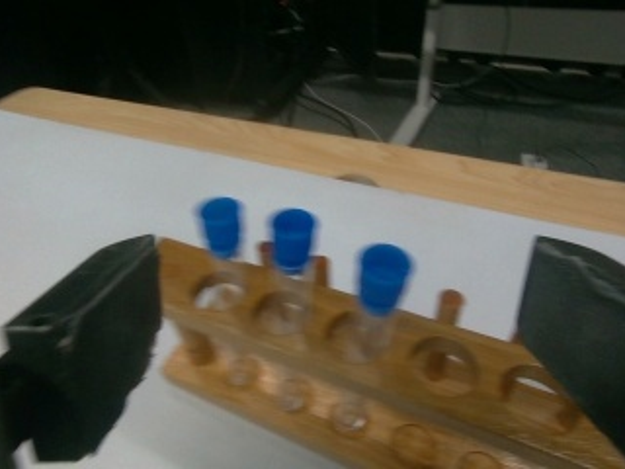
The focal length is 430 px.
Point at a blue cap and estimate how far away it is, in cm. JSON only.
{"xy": [383, 258], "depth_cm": 12.7}
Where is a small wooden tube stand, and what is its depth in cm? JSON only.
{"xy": [471, 409], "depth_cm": 13.3}
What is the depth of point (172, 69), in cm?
154.2
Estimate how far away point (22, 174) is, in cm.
42.2
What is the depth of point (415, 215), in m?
0.325
